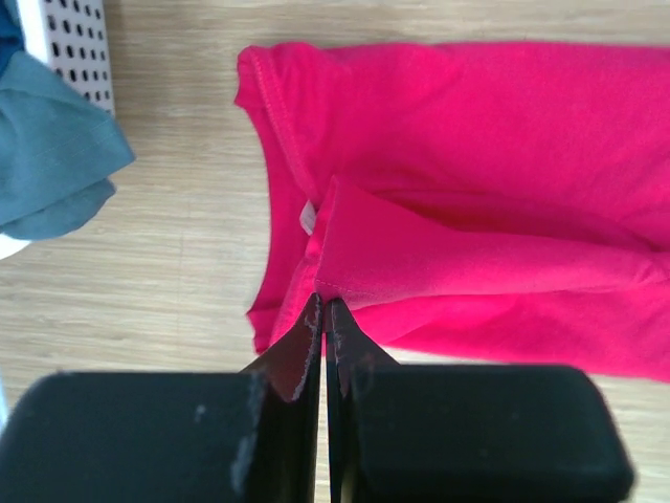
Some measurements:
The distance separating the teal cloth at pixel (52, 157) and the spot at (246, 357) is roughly 19.4 cm.
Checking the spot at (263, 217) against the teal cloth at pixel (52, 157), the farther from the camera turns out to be the spot at (263, 217).
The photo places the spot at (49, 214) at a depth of 19.5 cm.
